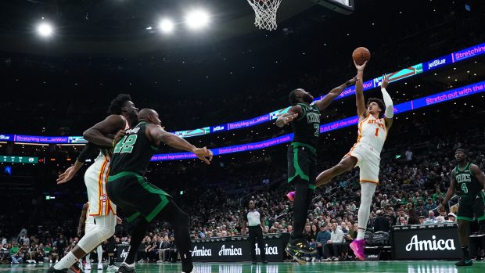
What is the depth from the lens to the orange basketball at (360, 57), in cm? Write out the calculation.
Edges: (361, 46), (361, 65)
True size parallel to the image plane ≈ 27.3 cm
Apparent size = 65 − 46 = 19 px
Focal length ≈ 470 px
Depth = focal length × true size ÷ apparent size = 470 × 27.3 ÷ 19 = 675.3 cm
